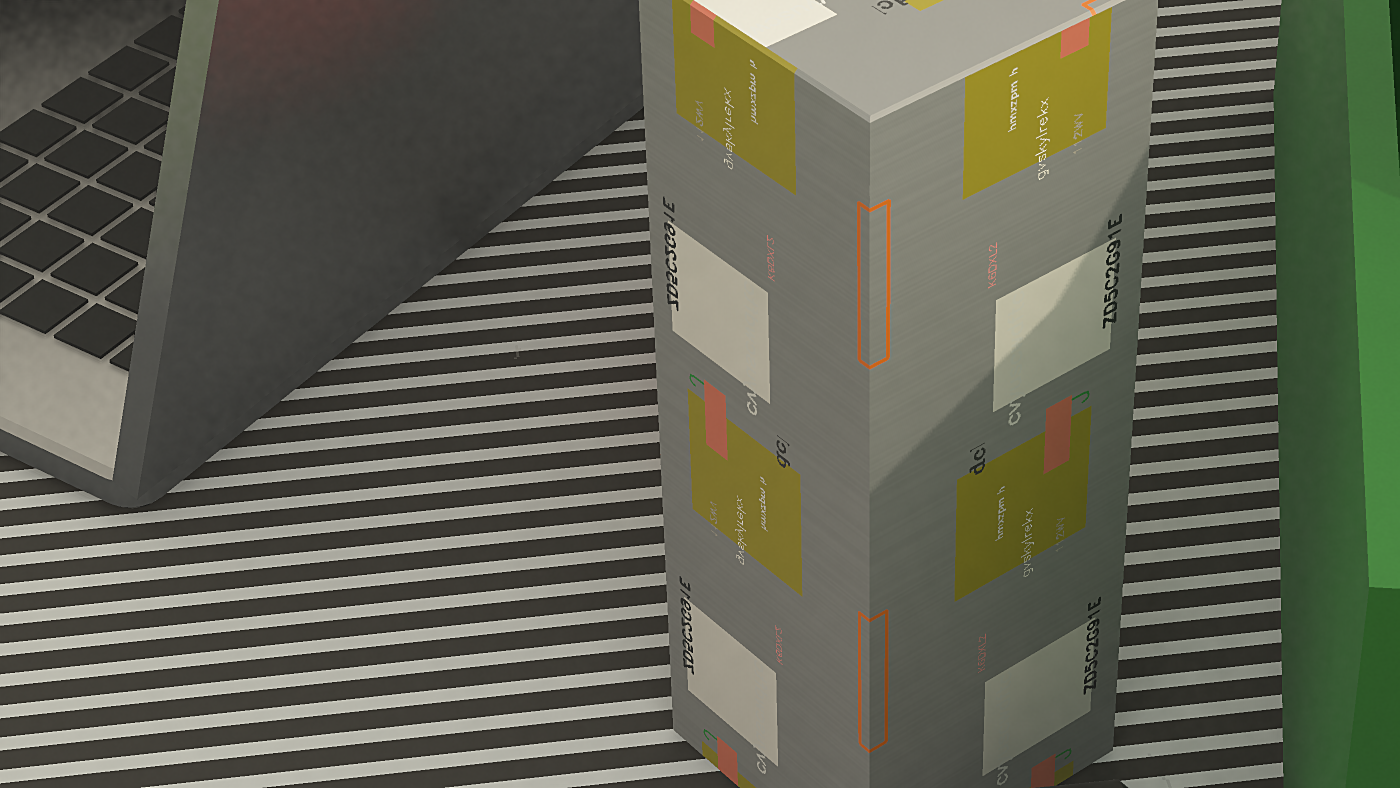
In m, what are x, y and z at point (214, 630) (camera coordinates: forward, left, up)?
(0.819, 0.113, -0.055)

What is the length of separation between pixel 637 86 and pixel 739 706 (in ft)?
0.865

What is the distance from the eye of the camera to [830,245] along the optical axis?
25.55 inches

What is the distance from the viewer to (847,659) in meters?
0.709

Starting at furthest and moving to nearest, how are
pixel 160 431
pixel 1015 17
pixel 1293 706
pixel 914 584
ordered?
1. pixel 160 431
2. pixel 1293 706
3. pixel 914 584
4. pixel 1015 17

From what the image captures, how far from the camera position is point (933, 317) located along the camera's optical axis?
661 millimetres

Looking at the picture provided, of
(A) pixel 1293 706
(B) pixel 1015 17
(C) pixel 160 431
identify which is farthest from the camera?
(C) pixel 160 431

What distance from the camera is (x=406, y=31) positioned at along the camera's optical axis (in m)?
0.814

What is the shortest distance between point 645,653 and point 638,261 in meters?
0.152

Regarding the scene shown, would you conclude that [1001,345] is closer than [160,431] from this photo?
Yes

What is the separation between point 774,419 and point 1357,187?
0.123m

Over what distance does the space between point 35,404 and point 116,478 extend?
38 mm

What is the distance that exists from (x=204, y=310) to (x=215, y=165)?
0.053 metres

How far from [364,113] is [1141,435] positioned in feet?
0.677

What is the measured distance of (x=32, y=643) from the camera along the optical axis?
2.682ft

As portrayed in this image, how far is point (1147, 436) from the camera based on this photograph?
865 millimetres

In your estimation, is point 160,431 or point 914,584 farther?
point 160,431

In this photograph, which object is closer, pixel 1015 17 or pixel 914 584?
pixel 1015 17

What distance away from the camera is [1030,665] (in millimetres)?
740

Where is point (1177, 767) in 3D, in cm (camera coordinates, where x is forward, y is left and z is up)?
(77.4, -10.5, -8.2)

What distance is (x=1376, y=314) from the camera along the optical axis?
622mm

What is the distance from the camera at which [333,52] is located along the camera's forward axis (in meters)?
0.787

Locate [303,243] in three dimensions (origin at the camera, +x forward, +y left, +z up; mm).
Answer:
(838, 94, 36)
